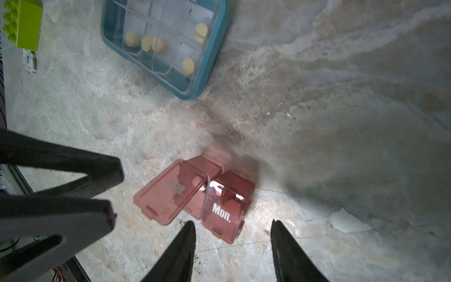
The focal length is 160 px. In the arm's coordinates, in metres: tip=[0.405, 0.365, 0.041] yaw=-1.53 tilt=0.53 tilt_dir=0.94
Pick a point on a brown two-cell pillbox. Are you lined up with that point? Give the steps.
Brown two-cell pillbox: at (215, 194)
Spot straight below the gripper: (234, 221)
Error right in the picture ≈ -0.013 m
Error up in the picture ≈ 0.015 m
Picture right, in the arm's axes = (cos(yaw), sin(yaw)) = (cos(-1.53), sin(-1.53)) = (0.041, -0.999)
Picture up, in the arm's axes = (-sin(yaw), cos(yaw)) = (0.999, 0.041)
Move = error right × picture right + error up × picture up = -0.013 × (0.041, -0.999) + 0.015 × (0.999, 0.041) = (0.014, 0.014) m
Goal = tip + move = (0.405, 0.365) + (0.014, 0.014) = (0.419, 0.379) m
Distance to move = √(0.014² + 0.014²) = 0.01980 m
Lined up (within 0.02 m)? 0.01980 < 0.02, so yes
